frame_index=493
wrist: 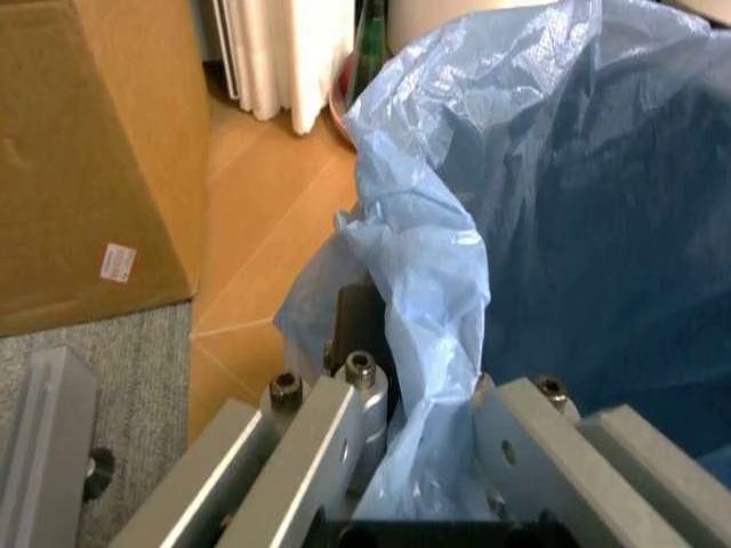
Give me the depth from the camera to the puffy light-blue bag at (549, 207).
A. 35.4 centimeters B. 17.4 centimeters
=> B. 17.4 centimeters
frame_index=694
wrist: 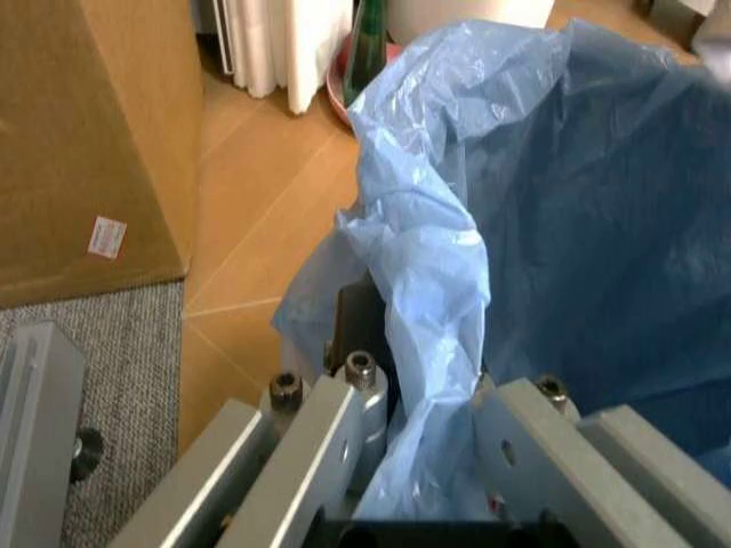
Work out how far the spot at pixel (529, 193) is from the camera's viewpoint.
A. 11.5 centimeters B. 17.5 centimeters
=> B. 17.5 centimeters
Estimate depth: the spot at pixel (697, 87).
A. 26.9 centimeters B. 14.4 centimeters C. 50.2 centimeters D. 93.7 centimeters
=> B. 14.4 centimeters
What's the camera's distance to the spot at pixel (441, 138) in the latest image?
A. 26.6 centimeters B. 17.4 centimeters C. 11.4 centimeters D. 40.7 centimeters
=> C. 11.4 centimeters
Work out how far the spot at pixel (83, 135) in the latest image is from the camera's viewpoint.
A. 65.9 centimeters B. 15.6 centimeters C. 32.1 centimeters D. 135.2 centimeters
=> C. 32.1 centimeters
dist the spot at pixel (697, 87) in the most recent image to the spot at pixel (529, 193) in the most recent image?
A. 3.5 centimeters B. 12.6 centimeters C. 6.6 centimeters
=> C. 6.6 centimeters
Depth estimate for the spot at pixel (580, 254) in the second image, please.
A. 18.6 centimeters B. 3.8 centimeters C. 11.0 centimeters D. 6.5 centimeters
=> A. 18.6 centimeters
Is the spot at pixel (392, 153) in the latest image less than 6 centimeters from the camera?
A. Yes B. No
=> B. No
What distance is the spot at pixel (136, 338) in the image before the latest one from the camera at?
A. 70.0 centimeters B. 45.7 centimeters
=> B. 45.7 centimeters
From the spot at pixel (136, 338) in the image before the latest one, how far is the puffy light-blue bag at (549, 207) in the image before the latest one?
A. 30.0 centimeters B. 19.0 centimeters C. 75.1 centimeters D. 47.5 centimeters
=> D. 47.5 centimeters
